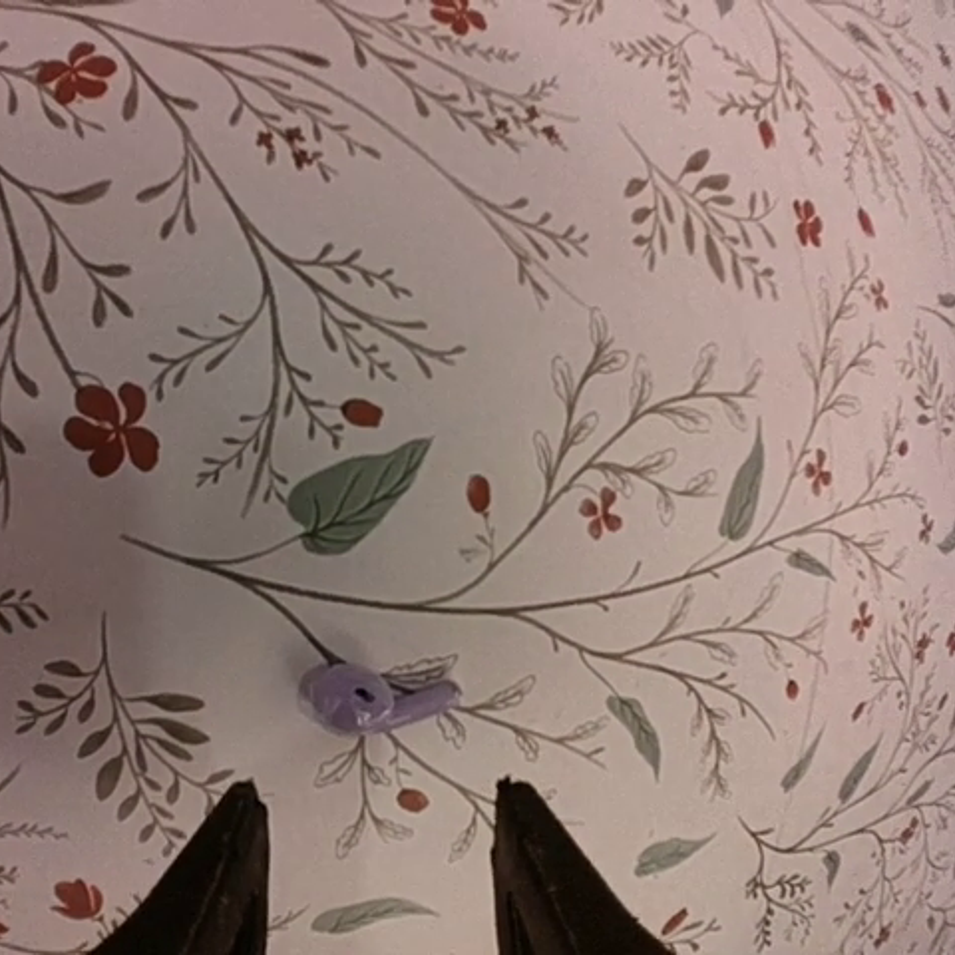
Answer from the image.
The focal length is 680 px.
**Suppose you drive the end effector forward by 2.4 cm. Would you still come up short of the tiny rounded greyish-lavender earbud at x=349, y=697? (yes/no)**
yes

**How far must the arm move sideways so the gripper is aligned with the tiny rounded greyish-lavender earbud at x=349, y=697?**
left by 0.7 cm

